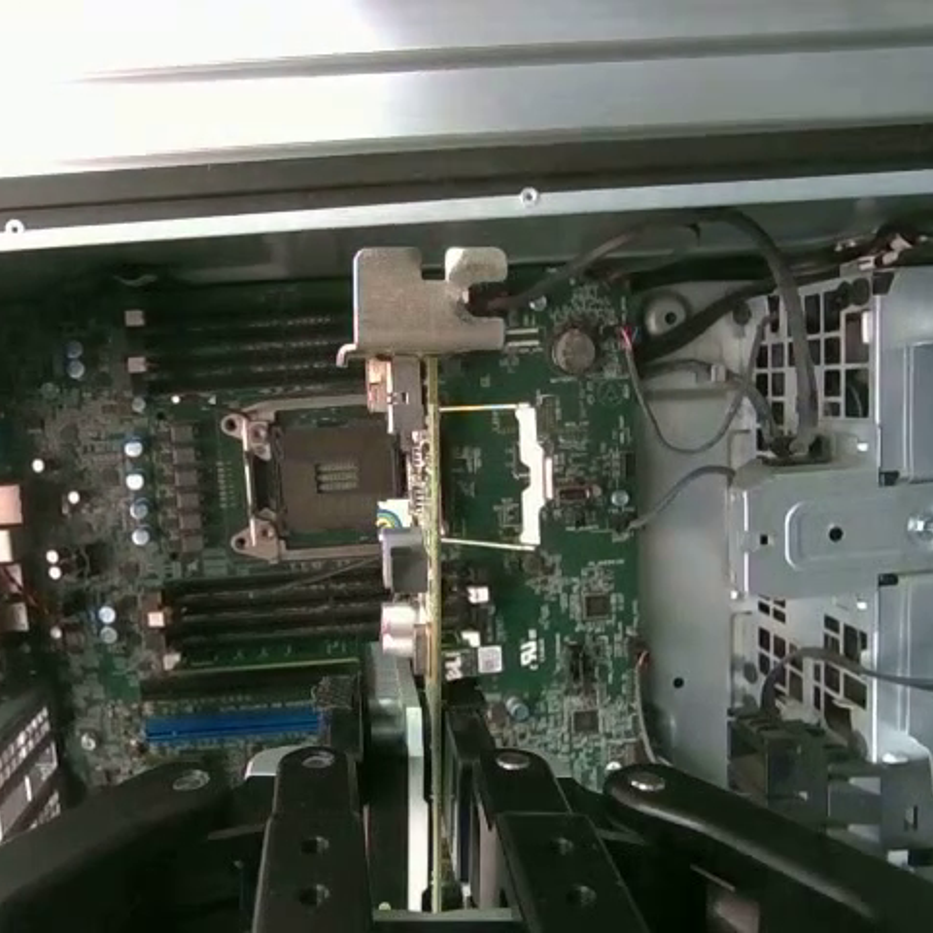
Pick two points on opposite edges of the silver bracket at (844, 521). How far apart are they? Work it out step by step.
True size ≈ 4.8 cm
Endpoints: (842, 592), (847, 468)
Size in the image = √((847 − 842)² + (592 − 468)²) = 124 px
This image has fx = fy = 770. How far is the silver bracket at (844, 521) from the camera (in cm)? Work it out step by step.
Distance = focal length × true size / size in the image = 770 × 4.8 / 124 = 29.8 cm
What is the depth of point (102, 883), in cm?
8.4
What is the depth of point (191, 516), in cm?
35.5
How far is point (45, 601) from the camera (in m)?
0.358
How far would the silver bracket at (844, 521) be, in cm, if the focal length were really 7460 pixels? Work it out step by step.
Distance = focal length × true size / size in the image = 7460 × 4.8 / 124 = 288.8 cm
